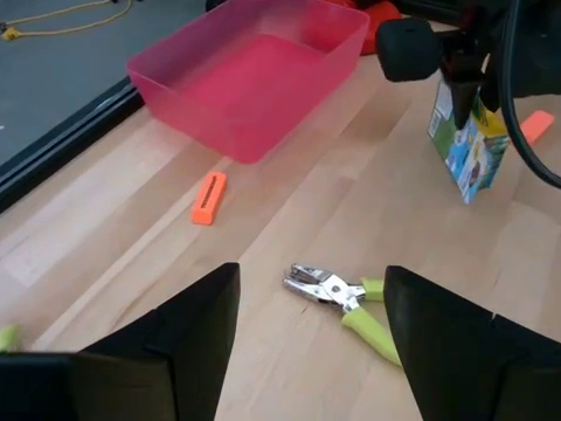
- How far to go forward till I'm level with the pliers at pixel (310,281), in metres?
- 0.179 meters
- How far is the pliers at pixel (310,281) from the tool's pointing line, up or down, in the wrist camera image, in metres?
- down: 0.103 meters
